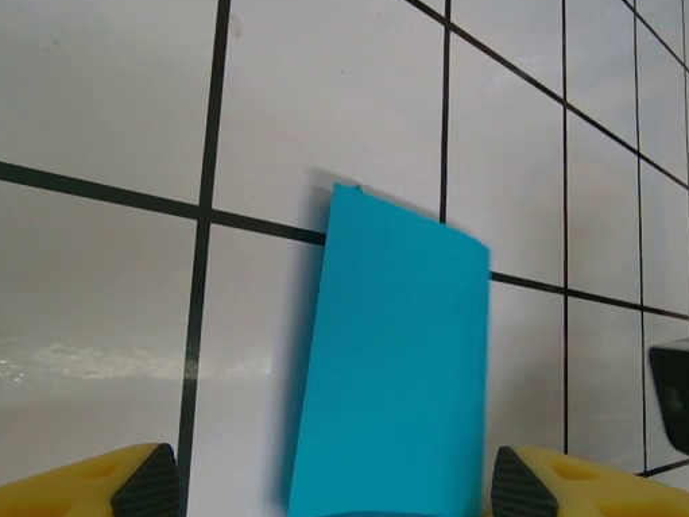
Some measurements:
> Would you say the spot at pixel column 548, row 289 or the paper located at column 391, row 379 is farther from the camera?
the spot at pixel column 548, row 289
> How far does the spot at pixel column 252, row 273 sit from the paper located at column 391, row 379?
2.5 in
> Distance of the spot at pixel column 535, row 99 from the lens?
10.5 in
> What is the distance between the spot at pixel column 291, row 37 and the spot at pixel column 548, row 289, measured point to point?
6.7 in
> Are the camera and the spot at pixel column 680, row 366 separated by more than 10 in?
no
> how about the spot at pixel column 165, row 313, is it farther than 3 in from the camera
yes
